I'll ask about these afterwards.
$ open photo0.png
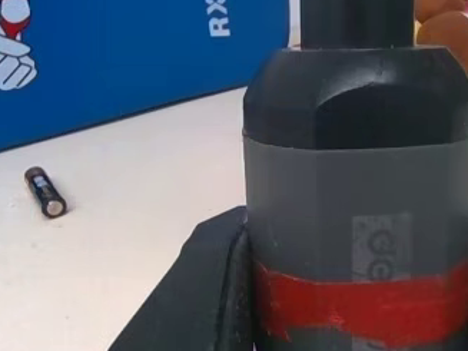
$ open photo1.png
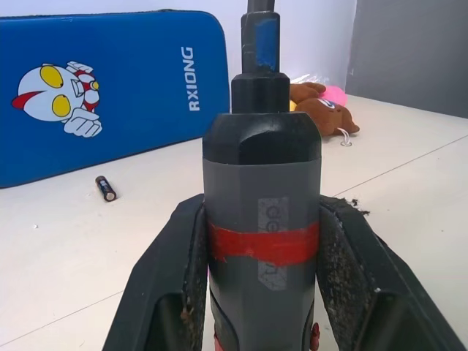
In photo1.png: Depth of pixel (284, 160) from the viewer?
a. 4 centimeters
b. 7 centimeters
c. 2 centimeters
b
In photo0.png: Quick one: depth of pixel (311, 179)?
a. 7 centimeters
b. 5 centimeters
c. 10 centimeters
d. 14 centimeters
a
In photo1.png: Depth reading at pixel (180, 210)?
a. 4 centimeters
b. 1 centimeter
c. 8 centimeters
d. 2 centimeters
c
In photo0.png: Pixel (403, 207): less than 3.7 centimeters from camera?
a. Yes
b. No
b
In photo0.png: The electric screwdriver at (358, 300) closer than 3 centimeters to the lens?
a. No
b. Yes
a
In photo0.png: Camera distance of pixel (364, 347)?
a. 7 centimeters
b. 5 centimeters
a
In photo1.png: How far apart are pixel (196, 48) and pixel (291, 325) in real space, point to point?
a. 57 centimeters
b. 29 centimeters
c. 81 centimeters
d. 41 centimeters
d
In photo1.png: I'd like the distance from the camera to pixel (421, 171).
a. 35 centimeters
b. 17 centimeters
a
